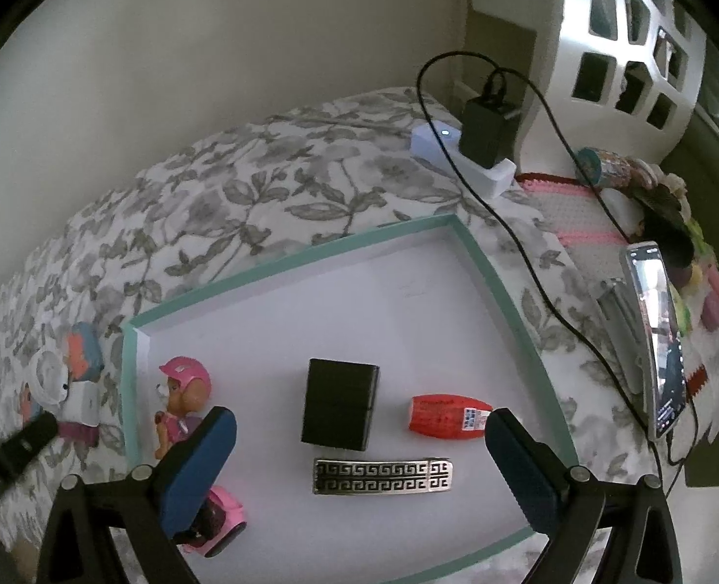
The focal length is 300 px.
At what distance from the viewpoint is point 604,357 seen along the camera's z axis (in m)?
0.188

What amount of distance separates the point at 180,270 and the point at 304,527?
254mm

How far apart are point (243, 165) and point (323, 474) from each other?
0.352m

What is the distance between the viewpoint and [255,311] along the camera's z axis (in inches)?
9.00

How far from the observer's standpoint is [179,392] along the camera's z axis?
16.7 cm

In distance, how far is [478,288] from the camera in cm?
22.4

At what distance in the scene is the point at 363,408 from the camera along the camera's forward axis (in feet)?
0.526

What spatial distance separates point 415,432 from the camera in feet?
0.540

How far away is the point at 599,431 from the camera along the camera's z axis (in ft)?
0.524

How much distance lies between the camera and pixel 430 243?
24.7 cm

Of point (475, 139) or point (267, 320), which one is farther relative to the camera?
point (475, 139)

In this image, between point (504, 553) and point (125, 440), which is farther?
point (125, 440)

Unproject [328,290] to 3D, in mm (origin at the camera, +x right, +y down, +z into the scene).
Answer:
(-24, -1, 233)

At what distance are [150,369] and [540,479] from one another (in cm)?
27.8

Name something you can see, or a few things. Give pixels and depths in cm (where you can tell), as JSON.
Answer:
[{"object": "black charger", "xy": [486, 129], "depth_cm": 22.7}, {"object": "black box", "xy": [341, 405], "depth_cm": 16.2}, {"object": "phone", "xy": [657, 339]}, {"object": "red bottle", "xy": [442, 413], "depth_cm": 16.2}, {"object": "patterned metal hair clip", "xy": [382, 475], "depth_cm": 14.3}]

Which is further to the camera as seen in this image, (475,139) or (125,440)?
(475,139)

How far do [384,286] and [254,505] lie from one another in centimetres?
18.8

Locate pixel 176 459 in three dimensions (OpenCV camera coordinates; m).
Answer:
(-0.054, 0.047, 0.065)
